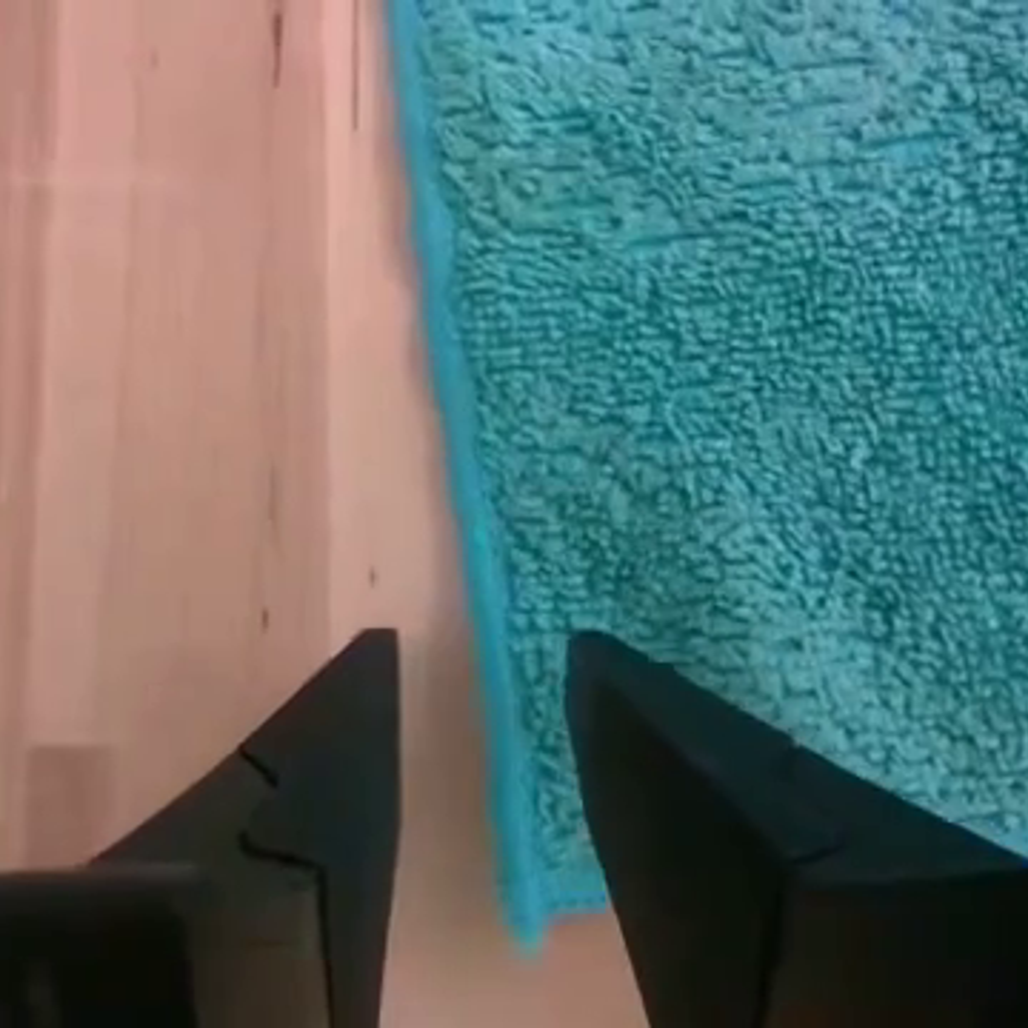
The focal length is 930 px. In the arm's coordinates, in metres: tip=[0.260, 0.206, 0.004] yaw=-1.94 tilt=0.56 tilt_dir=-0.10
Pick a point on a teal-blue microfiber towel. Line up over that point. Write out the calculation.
Teal-blue microfiber towel: pixel (883, 255)
Going straight down, the gripper lands at: (515, 666)
Offset right in the picture ≈ 0.051 m
Offset up in the picture ≈ 0.056 m
Picture right, in the arm's axes = (cos(yaw), sin(yaw)) = (cos(-1.94), sin(-1.94)) = (-0.361, -0.933)
Picture up, in the arm's axes = (-sin(yaw), cos(yaw)) = (0.933, -0.361)
Move = offset right · picture right + offset up · picture up = 0.051 · (-0.361, -0.933) + 0.056 · (0.933, -0.361) = (0.034, -0.068) m
Target = tip + move = (0.260, 0.206) + (0.034, -0.068) = (0.294, 0.138) m
Length of the move = √(0.034² + (-0.068)²) = 0.076 m
Lined up to begin with (within 0.02 m)? 0.076 ≥ 0.02, so no
